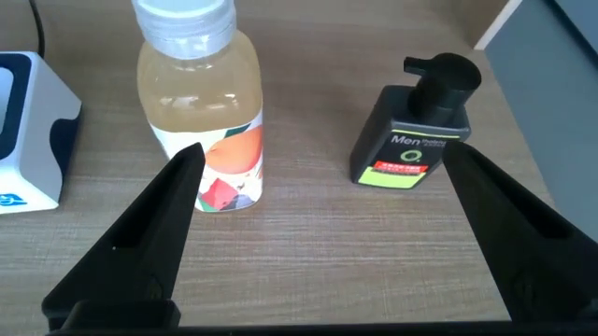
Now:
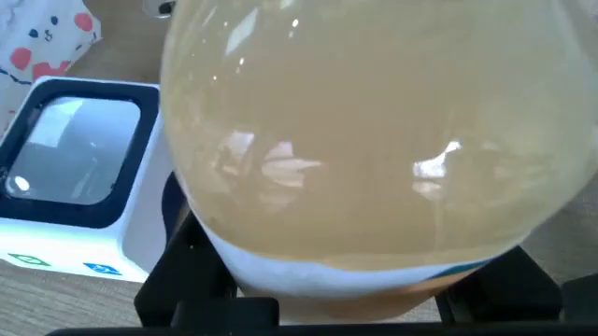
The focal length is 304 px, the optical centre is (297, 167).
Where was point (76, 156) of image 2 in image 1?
out of view
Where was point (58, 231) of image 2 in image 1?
out of view
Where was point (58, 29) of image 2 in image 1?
out of view
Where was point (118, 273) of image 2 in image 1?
[23, 201]
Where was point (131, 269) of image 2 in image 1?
[35, 195]
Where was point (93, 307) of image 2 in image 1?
[7, 233]
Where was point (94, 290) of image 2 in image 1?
[4, 222]
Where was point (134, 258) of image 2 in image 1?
[34, 182]
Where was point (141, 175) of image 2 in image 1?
[25, 119]
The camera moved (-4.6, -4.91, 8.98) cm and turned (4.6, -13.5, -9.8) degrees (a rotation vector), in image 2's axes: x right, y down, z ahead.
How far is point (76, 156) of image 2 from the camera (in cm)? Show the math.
Same point in image 1: out of view, so can't triangulate
Estimated depth ≈ 17.2 cm
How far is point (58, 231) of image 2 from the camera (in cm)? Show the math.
Same point in image 1: out of view, so can't triangulate
Estimated depth ≈ 15.4 cm
